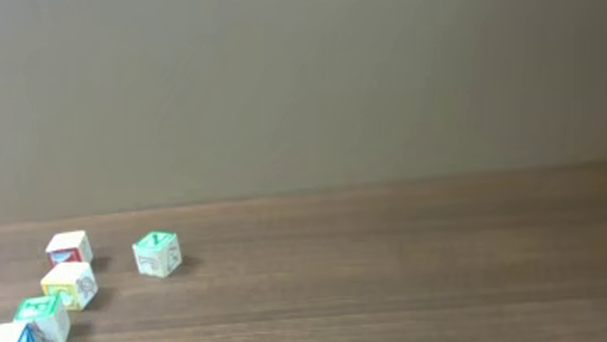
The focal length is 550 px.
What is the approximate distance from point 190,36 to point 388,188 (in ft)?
0.879

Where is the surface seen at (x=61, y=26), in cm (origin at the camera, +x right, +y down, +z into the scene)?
(-24.0, -14.2, 55.6)

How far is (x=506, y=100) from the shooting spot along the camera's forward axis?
614 mm

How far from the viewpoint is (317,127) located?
61.2 centimetres

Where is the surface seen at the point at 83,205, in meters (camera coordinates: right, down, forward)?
(-0.253, 0.041, 0.628)

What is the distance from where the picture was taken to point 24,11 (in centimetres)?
54.8

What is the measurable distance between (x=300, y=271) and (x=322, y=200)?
14.9cm

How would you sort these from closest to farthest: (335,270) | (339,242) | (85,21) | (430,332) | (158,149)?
(430,332) < (335,270) < (339,242) < (85,21) < (158,149)

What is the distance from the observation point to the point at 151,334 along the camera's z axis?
0.410m

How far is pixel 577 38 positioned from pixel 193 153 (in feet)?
1.412

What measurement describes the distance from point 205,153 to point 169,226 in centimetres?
9.0

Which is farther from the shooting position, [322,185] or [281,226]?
[322,185]

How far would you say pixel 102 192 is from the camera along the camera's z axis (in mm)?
624

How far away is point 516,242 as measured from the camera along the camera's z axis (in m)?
0.489

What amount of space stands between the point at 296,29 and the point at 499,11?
20.9 centimetres

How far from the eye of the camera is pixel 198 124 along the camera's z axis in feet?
1.977

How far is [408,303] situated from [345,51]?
0.927ft

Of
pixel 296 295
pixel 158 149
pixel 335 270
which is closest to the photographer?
pixel 296 295

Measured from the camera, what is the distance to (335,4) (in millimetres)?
566

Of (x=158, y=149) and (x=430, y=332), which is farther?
(x=158, y=149)

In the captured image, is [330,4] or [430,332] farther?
[330,4]

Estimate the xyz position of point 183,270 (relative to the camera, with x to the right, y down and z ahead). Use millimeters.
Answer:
(-109, 91, 495)

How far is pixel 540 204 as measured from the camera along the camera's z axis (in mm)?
557
